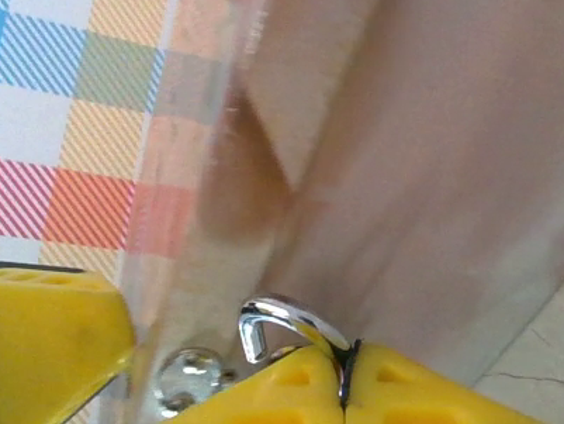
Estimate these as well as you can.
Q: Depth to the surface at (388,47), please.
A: 8 centimetres
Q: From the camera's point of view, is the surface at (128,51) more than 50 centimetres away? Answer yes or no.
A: Yes
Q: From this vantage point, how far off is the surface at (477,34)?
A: 8 centimetres
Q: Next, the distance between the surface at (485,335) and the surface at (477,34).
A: 8 centimetres
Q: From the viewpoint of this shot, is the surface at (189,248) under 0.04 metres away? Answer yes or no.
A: No
